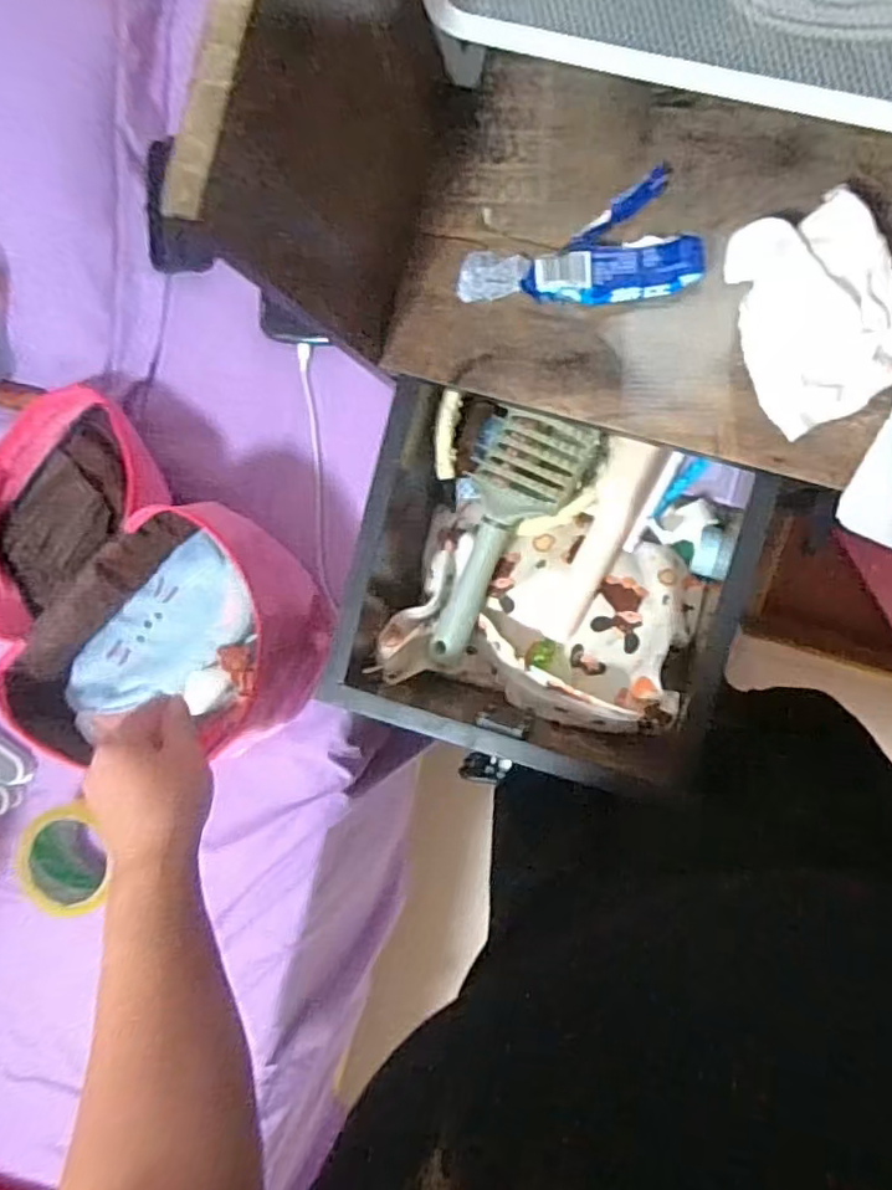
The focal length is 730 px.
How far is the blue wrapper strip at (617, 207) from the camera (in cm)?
41.7
